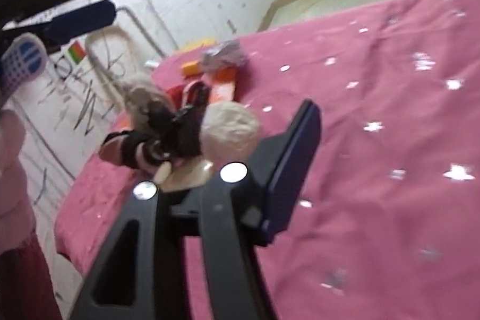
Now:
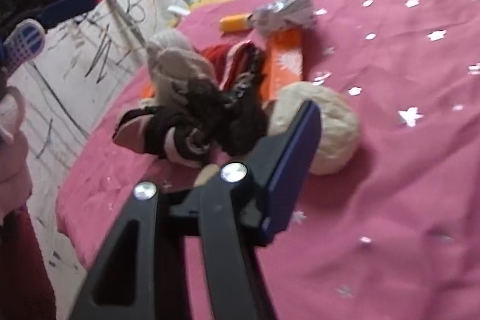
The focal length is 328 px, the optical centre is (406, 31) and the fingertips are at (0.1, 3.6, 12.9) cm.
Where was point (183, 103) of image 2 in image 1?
[146, 121]
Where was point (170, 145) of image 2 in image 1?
[140, 155]
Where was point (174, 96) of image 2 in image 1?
[141, 118]
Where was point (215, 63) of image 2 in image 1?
[175, 98]
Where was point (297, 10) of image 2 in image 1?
[229, 52]
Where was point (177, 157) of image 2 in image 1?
[145, 164]
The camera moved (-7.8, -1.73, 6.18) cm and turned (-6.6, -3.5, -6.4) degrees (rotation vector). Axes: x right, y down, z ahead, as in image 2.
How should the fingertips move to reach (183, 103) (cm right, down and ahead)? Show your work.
Same point in image 1: (146, 121)
Lens distortion: too large to triangulate
Estimated depth ≈ 21.0 cm
Right of the camera ≈ -17.6 cm
Down from the camera ≈ 5.7 cm
From the fingertips = (right, down, depth) − fingertips = (-17.6, 5.7, 21.0) − (0.1, 3.6, 12.9) = (-17.7, 2.1, 8.1) cm
If I closed now, would that point be between the fingertips? no
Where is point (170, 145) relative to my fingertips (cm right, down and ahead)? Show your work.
Same point in image 1: (140, 155)
Lens distortion: too large to triangulate
Estimated depth ≈ 17.0 cm
Right of the camera ≈ -16.1 cm
Down from the camera ≈ 7.8 cm
From the fingertips = (right, down, depth) − fingertips = (-16.1, 7.8, 17.0) − (0.1, 3.6, 12.9) = (-16.2, 4.2, 4.1) cm
If I closed now, would that point be between the fingertips? no
